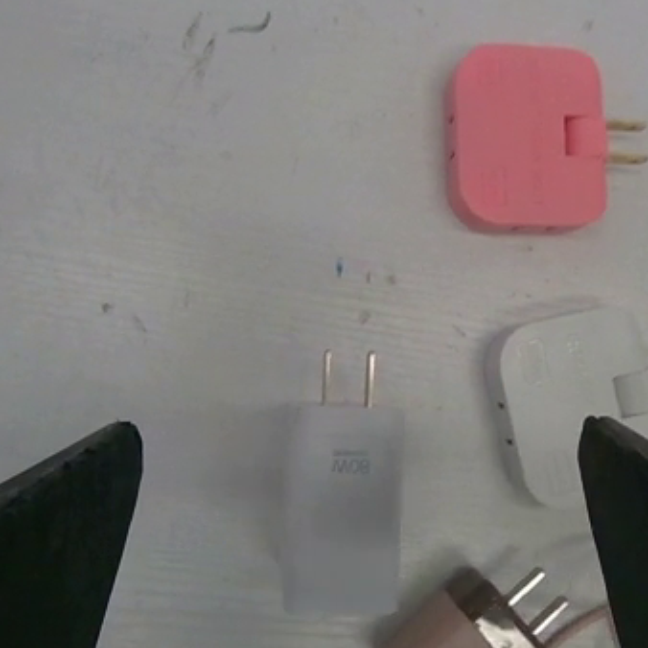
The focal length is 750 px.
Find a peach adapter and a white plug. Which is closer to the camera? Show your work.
Peach adapter: pixel (530, 154), depth ~ 25.8 cm
White plug: pixel (346, 447), depth ~ 19.9 cm
Comparison: 19.9 < 25.8
Closer: white plug
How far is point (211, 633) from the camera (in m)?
0.239
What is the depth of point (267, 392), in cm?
24.9
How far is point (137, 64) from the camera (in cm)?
25.2
